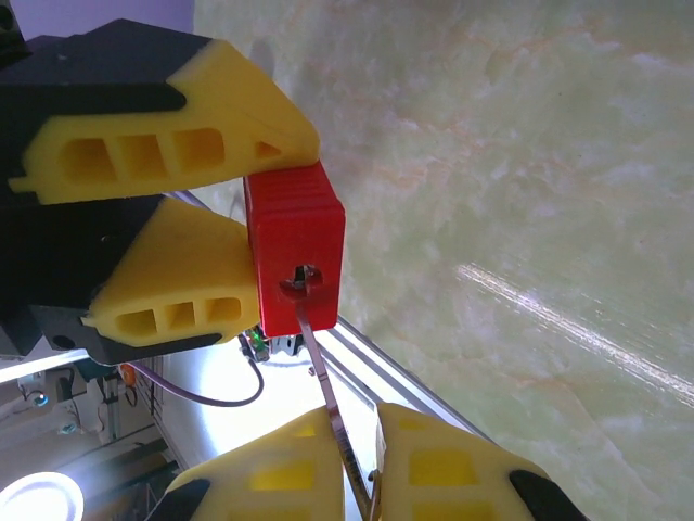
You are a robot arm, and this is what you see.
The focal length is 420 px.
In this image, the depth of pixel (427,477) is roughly 0.073 metres.
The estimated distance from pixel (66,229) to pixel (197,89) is 0.078 metres.
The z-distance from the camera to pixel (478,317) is 0.304 metres.
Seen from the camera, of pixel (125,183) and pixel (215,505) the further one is pixel (125,183).
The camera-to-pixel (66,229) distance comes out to 0.131 metres.
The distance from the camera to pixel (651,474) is 0.237 metres.
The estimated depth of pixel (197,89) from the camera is 0.086 metres.
